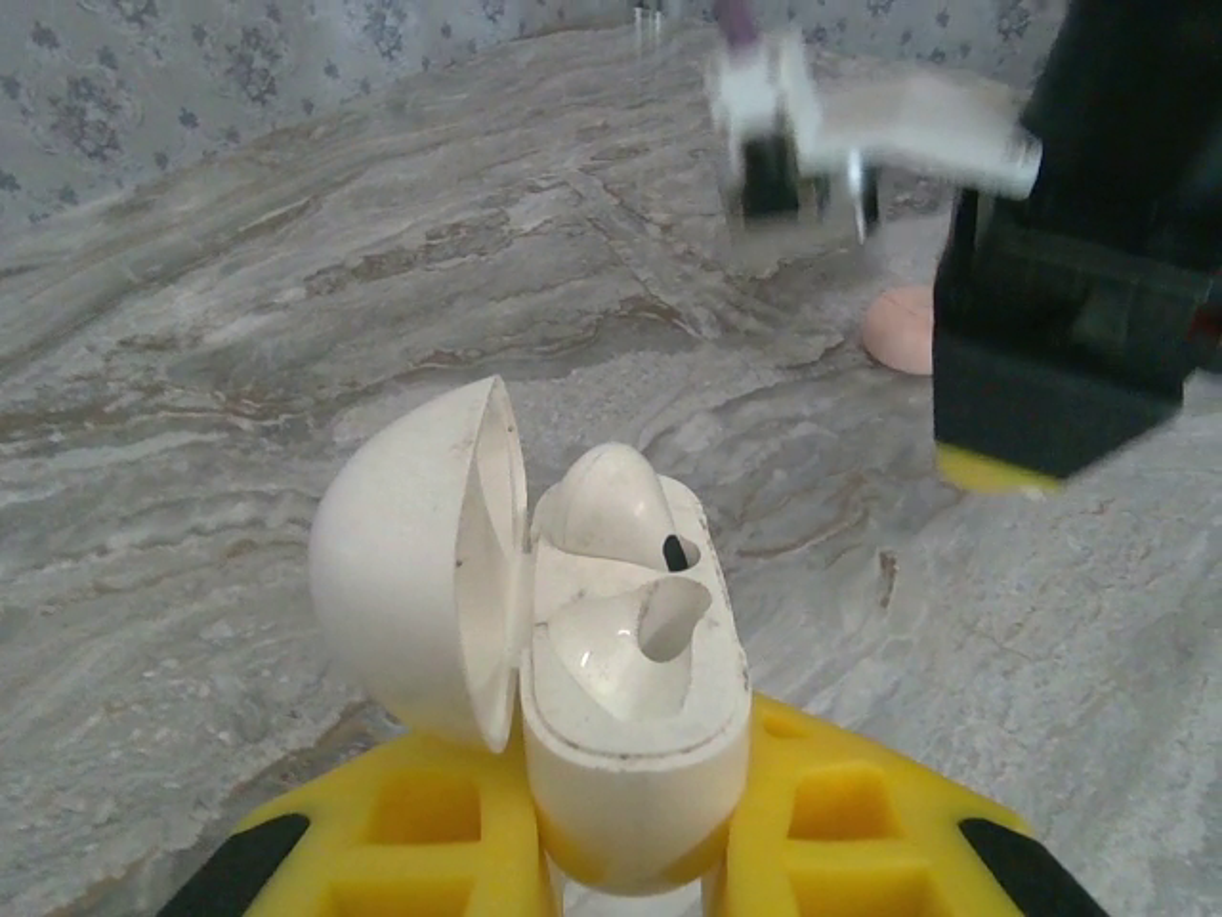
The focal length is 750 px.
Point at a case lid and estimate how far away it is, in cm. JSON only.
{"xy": [417, 535], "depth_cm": 6.0}
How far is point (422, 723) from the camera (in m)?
0.063
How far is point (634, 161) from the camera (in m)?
0.477
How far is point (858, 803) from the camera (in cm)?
6.9
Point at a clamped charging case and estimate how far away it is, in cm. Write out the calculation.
Pixel: (587, 612)
Edges: (367, 443), (743, 788)
Size in pixels = sqrt((743 - 367)**2 + (788 - 443)**2) = 510 px
Real size ~ 4.6 cm
Depth = focal length * real size / size in pixels = 750 * 4.6 / 510 = 6.8 cm
